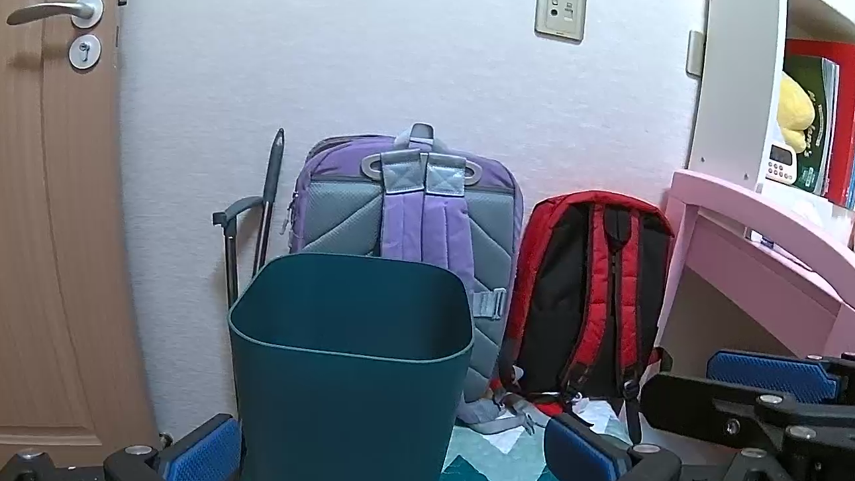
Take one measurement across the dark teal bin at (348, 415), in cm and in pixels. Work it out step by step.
Actual size ~ 20.1 cm
Opposite edges: (237, 400), (456, 410)
Apparent size = sqrt((456 - 237)**2 + (410 - 400)**2) = 219 px
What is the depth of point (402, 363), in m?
0.39
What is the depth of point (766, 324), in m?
0.56
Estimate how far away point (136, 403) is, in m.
0.84
